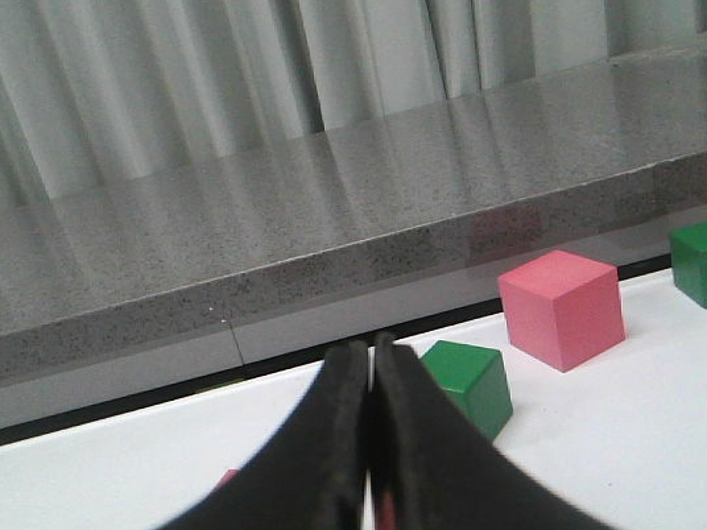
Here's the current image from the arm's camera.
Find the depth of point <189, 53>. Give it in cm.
107.3 cm
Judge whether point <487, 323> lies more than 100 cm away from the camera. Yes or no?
no
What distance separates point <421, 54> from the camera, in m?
1.095 m
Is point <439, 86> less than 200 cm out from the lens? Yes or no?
yes
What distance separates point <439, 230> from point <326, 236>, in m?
0.101 m
